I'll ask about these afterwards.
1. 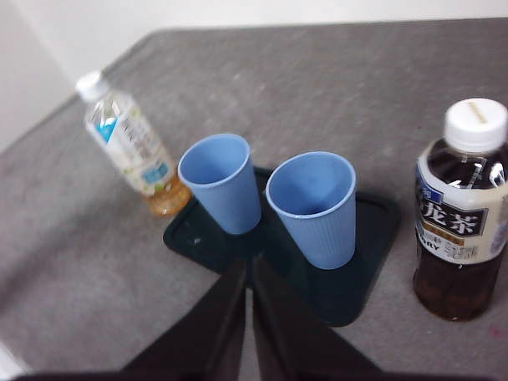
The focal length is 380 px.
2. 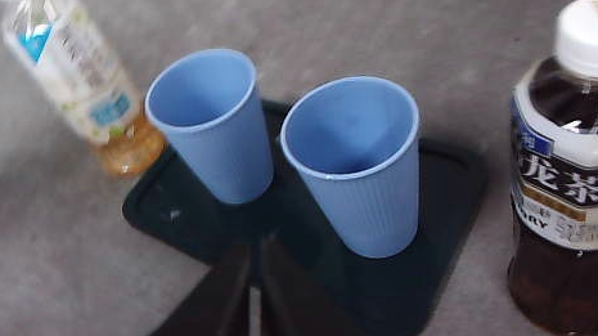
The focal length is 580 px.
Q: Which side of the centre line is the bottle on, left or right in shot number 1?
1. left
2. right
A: 1
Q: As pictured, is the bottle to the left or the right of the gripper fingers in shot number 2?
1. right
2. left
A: 2
